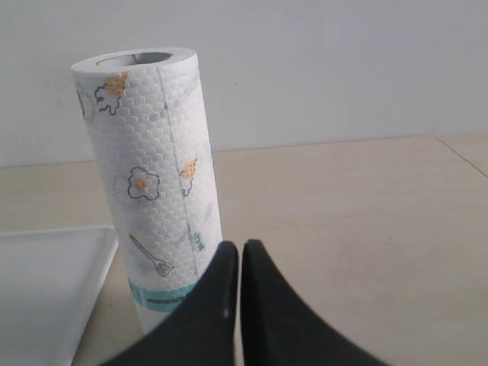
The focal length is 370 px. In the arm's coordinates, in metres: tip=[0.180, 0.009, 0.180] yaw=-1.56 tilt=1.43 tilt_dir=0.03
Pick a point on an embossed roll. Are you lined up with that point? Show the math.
Embossed roll: at (141, 99)
Where the gripper would land if it went straight down: below the image
Gap right in the image: about -0.057 m
Gap up in the image: about 0.125 m
Image right, in the arm's axes = (cos(yaw), sin(yaw)) = (cos(-1.56), sin(-1.56)) = (0.011, -1.000)
Image up, in the arm's axes = (-sin(yaw), cos(yaw)) = (1.000, 0.011)
Move = gap right * image right + gap up * image up = -0.057 * (0.011, -1.000) + 0.125 * (1.000, 0.011) = (0.124, 0.058) m
Goal = tip + move = (0.180, 0.009) + (0.124, 0.058) = (0.304, 0.067) m
Distance to move = sqrt(0.124^2 + 0.058^2) = 0.137 m
Lined up (within 0.02 m)? 0.137 >= 0.02, so no
